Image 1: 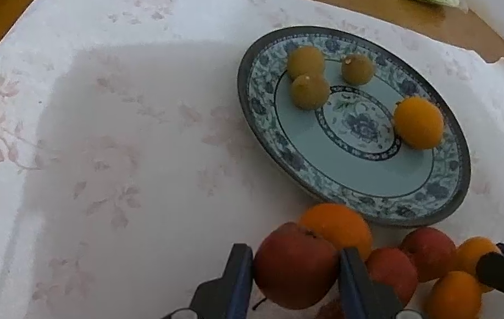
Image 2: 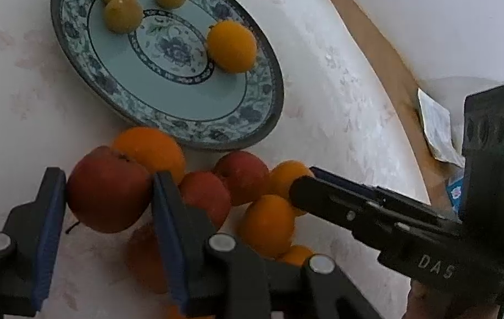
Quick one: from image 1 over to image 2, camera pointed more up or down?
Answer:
down
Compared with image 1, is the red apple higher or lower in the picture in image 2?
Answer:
higher
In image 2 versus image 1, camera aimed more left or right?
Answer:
right
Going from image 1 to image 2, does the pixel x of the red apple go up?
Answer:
no
